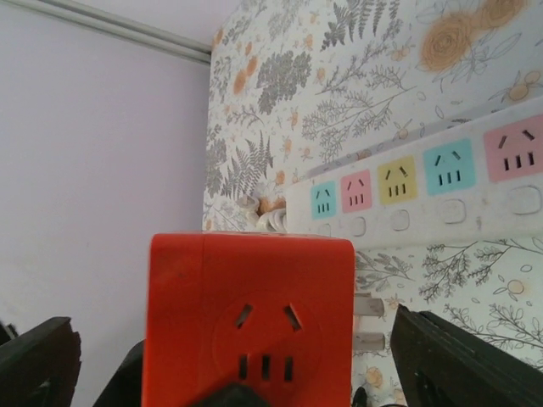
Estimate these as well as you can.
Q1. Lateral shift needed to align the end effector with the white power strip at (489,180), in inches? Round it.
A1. 6 inches right

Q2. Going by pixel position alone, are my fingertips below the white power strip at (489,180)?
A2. yes

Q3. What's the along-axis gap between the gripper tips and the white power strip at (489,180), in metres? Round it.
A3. around 0.14 metres

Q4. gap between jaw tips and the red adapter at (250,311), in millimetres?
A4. around 7 millimetres

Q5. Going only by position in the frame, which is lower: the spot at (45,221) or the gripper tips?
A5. the gripper tips

